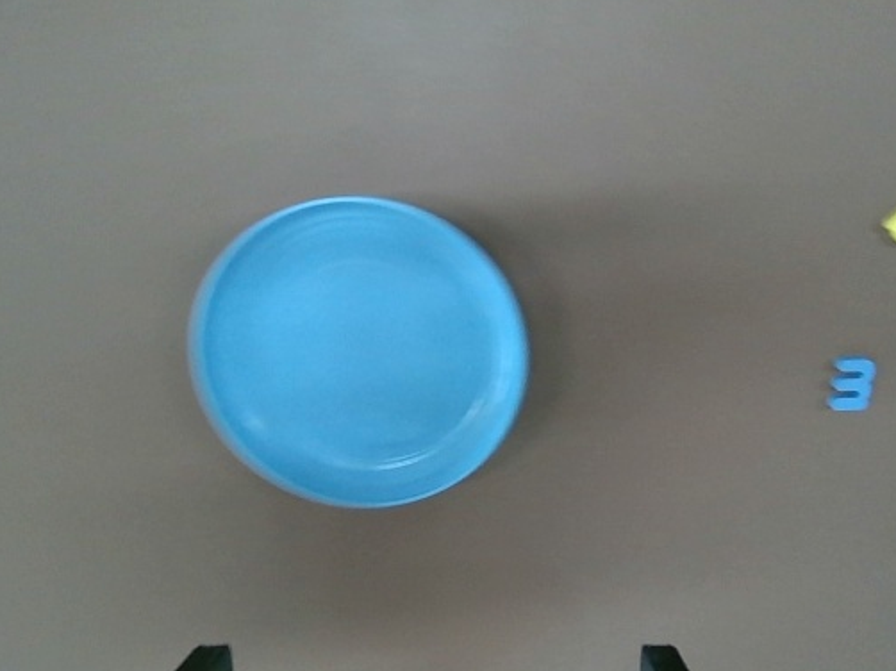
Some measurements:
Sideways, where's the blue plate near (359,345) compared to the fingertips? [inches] left 2.6
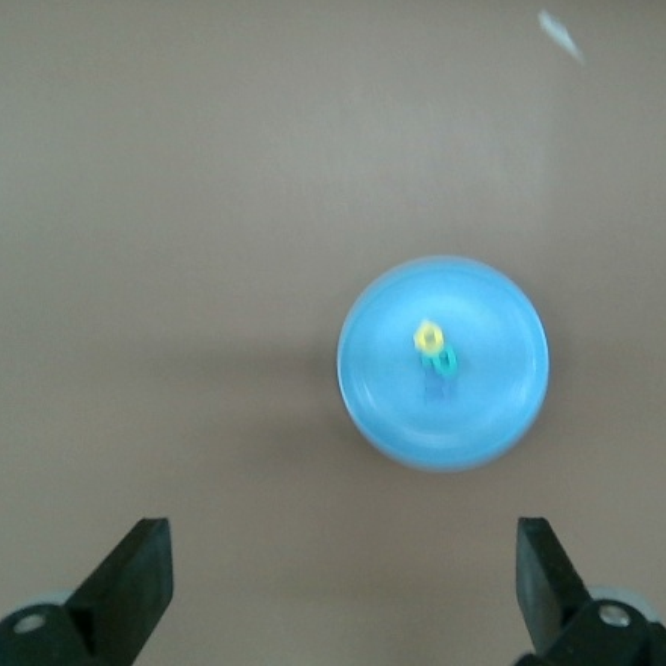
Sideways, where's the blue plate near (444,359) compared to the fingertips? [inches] right 2.7
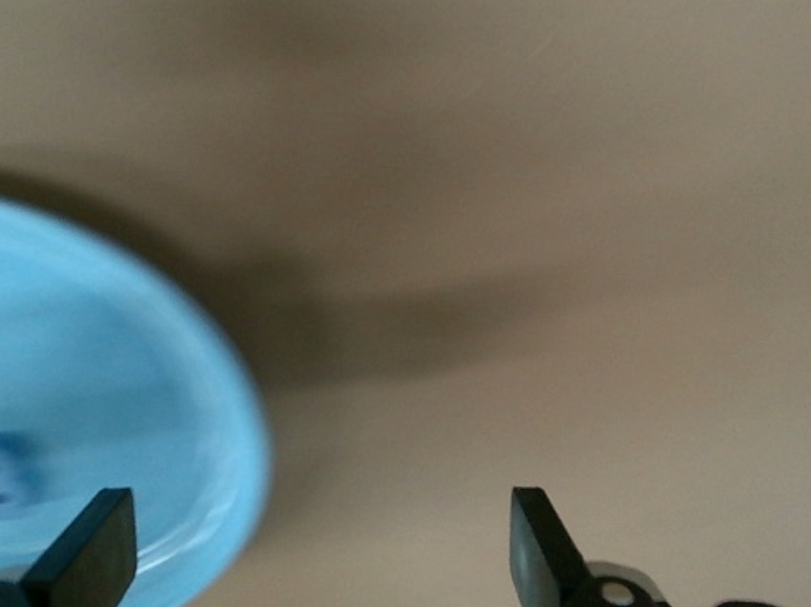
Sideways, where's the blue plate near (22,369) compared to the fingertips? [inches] left 4.0
